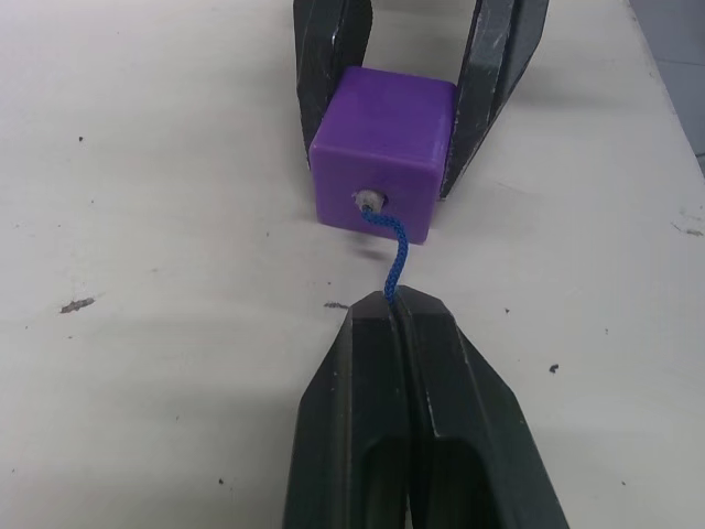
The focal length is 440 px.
[INFO] sensor-to-spot at (657, 225) distance (inches): 4.5
[INFO] the spot at (458, 111) vs the spot at (513, 196) farther: spot at (513, 196)
[INFO] distance the spot at (215, 97) to the spot at (489, 61) (inches): 3.4
[INFO] farther target (the spot at (489, 61), the spot at (215, 97)): spot at (215, 97)
[INFO] 3D distance between the spot at (458, 111) and the spot at (513, 196) (inches): 1.3
[INFO] camera-to-spot at (82, 251) distance (inches): 4.3
